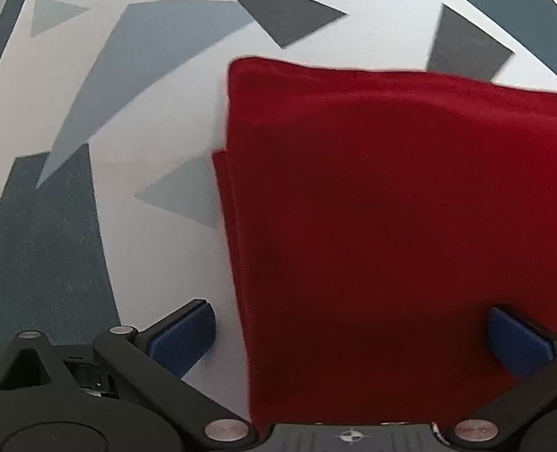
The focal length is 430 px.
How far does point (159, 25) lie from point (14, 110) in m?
0.113

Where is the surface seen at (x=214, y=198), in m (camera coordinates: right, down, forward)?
(-0.028, -0.012, 0.188)

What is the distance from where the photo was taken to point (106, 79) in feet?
0.779

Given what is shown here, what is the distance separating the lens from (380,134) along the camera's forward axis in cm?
17.1

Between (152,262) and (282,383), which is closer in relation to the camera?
(282,383)

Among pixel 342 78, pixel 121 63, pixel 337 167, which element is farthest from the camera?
pixel 121 63

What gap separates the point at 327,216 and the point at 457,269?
0.052m

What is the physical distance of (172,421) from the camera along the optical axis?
6.9cm

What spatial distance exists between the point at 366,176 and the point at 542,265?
0.083 m

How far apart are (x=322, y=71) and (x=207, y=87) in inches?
2.46

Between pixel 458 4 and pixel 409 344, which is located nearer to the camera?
pixel 409 344

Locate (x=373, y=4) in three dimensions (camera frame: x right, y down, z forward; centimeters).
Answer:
(6.0, -15.1, 25.9)

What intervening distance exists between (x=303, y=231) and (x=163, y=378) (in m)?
0.086

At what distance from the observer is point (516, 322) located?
4.51 inches

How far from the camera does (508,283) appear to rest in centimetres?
14.7

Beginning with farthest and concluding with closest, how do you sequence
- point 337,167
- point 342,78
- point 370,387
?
point 342,78 → point 337,167 → point 370,387

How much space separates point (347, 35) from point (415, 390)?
205 millimetres

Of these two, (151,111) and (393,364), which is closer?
(393,364)

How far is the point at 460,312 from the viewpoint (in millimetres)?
141

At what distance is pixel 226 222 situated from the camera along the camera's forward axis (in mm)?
179

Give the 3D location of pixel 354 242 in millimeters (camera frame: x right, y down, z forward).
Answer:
(27, 6, 152)

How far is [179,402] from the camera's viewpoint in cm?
7.3

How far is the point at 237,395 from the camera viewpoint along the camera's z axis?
14.8 cm
